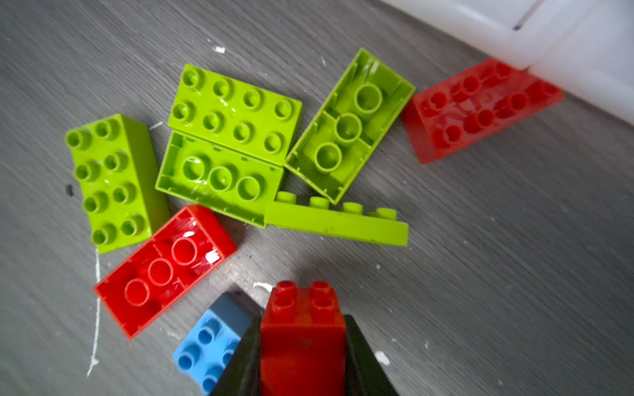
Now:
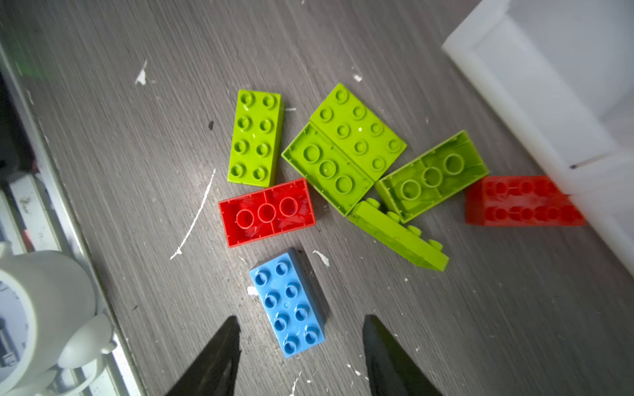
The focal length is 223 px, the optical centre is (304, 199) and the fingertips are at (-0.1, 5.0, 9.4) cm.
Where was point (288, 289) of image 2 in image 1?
[227, 356]
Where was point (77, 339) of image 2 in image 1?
out of view
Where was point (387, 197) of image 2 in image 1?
[303, 179]
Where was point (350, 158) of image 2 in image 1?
[239, 152]
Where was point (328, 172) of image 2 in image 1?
[226, 181]
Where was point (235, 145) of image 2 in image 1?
[86, 203]
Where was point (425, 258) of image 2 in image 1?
[376, 239]
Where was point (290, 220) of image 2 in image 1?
[196, 265]
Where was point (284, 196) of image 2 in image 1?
[173, 240]
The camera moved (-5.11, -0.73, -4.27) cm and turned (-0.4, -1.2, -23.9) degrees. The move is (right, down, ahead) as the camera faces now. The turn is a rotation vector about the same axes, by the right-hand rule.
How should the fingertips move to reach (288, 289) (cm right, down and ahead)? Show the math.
Same point in image 1: (227, 356)
Lens distortion: small
Corrected for the turn = (227, 356) rotated by (0.4, 1.2, 23.9) degrees = (177, 309)
Shift in x = 177 - 288 = -111 px
Pixels from centre = 177 - 304 = -127 px
Depth = (focal length * move right - pixels from centre * move ahead) / shift = (223 * (-5.11) - (-127) * (-4.27)) / (-111) = (-1139.53 - 542.29) / (-111) = -1681.82 / (-111) = 15.2 cm
Right of the camera ~ -1.0 cm
Down from the camera ~ 5.7 cm
From the fingertips = (right, down, depth) - fingertips = (-1.0, 5.7, 15.2) - (-0.1, 5.0, 9.4) = (-0.9, 0.7, 5.8) cm
If I closed now, would that point be between the fingertips? no
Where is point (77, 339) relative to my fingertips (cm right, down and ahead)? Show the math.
Same point in image 1: out of view, so can't triangulate
Estimated depth ~ 16.7 cm
Right of the camera ~ -17.1 cm
Down from the camera ~ 9.9 cm
From the fingertips = (right, down, depth) - fingertips = (-17.1, 9.9, 16.7) - (-0.1, 5.0, 9.4) = (-17.0, 4.9, 7.3) cm
If I closed now, would that point be between the fingertips? no
